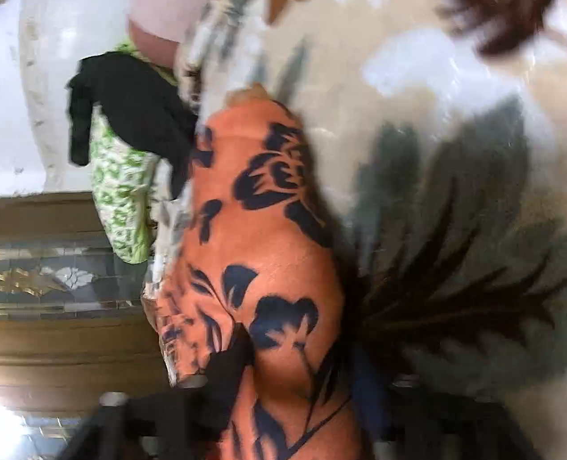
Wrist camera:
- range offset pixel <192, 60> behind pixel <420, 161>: 26.6 cm
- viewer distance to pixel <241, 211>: 11.3 cm
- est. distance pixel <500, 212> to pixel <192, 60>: 44.2 cm
